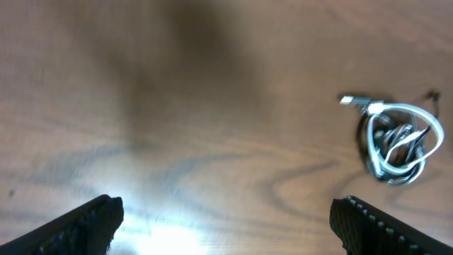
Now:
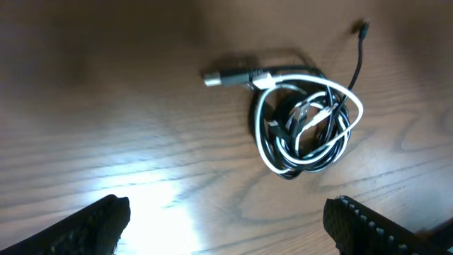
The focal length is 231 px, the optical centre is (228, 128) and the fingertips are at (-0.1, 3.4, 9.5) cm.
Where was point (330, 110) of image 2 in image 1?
[417, 134]
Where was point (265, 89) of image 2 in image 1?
[372, 114]
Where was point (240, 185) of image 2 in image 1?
[342, 177]
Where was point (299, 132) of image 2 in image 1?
[393, 146]
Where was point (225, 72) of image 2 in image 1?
[356, 95]
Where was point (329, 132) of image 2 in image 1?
[409, 157]
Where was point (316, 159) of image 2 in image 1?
[401, 172]
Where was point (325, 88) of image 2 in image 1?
[413, 122]
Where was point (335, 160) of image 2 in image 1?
[409, 183]
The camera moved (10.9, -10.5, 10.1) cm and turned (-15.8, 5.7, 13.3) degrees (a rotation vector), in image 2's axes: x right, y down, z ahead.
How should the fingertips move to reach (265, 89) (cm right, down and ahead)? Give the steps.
Match in image 1: (372, 114)
Lens distortion: small
Without the rotation = (372, 114) rotated by (15.8, -5.7, -13.3) degrees = (337, 19)
Shift in x = 337 - 265 = 72 px
Pixels from centre = 337 - 228 = 109 px
Depth = (focal length * move right - pixels from centre * move ahead) / shift = (231 * 10.9 - 109 * 10.1) / 72 = (2517.9 - 1100.9) / 72 = 1417 / 72 = 19.7 cm
Right of the camera = (x - centre x) * depth / focal length = (265 - 228) * 19.7 / 231 = 3.2 cm
Down from the camera = (y - centre y) * depth / focal length = (89 - 128) * 19.7 / 231 = -3.3 cm
Offset = (right, down, depth) - fingertips = (3.2, -3.3, 19.7) - (-0.1, 3.4, 9.5) = (3.3, -6.7, 10.2) cm
Between the fingers? no
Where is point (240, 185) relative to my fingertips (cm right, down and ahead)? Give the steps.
Match in image 1: (342, 177)
Lens distortion: small
Without the rotation = (342, 177) rotated by (15.8, -5.7, -13.3) degrees = (315, 89)
Shift in y = 89 - 185 = -96 px
Pixels from centre = 89 - 128 = -39 px
Depth = (focal length * move down - pixels from centre * move ahead) / shift = (231 * (-10.5) - (-39) * 10.1) / (-96) = (-2425.5 - (-393.9)) / (-96) = -2031.6 / (-96) = 21.2 cm
Right of the camera = (x - centre x) * depth / focal length = (240 - 228) * 21.2 / 231 = 1.1 cm
Down from the camera = (y - centre y) * depth / focal length = (185 - 128) * 21.2 / 231 = 5.2 cm
Offset = (right, down, depth) - fingertips = (1.1, 5.2, 21.2) - (-0.1, 3.4, 9.5) = (1.2, 1.8, 11.7) cm
Between the fingers? no
